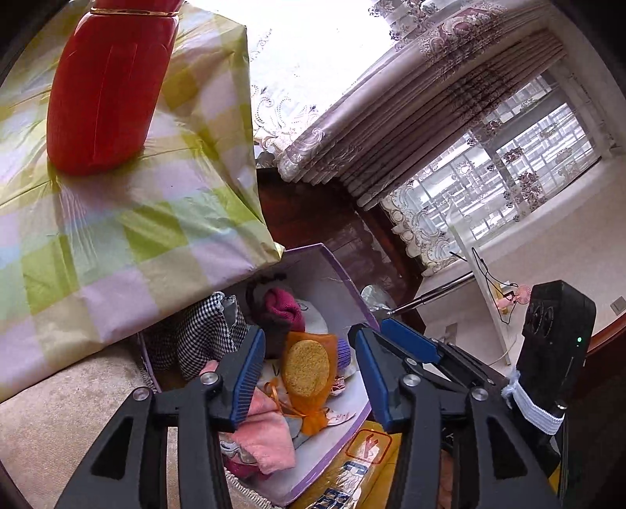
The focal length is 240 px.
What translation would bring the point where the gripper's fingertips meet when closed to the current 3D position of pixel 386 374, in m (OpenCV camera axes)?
(0.029, 0.004, -0.051)

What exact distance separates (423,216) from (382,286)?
64.5 centimetres

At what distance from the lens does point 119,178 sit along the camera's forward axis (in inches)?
7.13

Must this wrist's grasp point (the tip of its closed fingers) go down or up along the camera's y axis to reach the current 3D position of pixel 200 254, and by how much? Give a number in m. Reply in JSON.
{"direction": "up", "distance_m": 0.049}

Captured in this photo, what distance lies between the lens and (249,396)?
84mm

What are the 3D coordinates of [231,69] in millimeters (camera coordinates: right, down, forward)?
(-101, -260, 222)

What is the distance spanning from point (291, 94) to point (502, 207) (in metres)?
1.582

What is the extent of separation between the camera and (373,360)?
0.090 m

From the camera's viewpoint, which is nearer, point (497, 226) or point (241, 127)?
point (241, 127)

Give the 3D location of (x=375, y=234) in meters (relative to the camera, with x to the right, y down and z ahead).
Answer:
(0.579, -0.300, 2.011)

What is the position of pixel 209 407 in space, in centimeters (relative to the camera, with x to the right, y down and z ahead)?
(-3.3, 4.5, 6.6)

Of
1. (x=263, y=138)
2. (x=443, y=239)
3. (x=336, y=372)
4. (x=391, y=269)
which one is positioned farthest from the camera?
(x=391, y=269)

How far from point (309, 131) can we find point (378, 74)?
46.2 centimetres

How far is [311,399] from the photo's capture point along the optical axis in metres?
0.287

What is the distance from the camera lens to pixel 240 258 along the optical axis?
24.4cm

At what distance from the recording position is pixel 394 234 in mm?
1914

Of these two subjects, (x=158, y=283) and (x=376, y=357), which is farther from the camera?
(x=158, y=283)

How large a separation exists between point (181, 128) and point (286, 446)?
41.9 centimetres

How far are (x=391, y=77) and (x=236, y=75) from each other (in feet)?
2.995

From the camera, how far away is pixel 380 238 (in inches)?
78.66

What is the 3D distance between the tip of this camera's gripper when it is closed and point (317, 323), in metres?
0.257

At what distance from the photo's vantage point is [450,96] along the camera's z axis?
3.444ft

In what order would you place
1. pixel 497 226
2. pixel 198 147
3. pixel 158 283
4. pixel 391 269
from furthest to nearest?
pixel 391 269 → pixel 497 226 → pixel 198 147 → pixel 158 283

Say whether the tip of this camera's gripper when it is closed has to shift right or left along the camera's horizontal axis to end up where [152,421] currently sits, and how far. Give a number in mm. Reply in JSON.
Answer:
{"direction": "left", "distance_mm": 51}

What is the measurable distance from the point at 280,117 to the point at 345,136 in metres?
0.345

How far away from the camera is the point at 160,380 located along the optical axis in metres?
0.213

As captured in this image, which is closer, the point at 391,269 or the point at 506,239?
the point at 506,239
